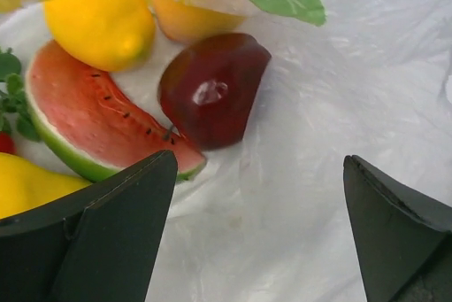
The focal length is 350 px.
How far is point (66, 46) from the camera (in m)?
0.24
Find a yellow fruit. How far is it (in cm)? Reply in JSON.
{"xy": [103, 23], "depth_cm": 24.2}
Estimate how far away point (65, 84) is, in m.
0.24
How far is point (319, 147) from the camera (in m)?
0.29
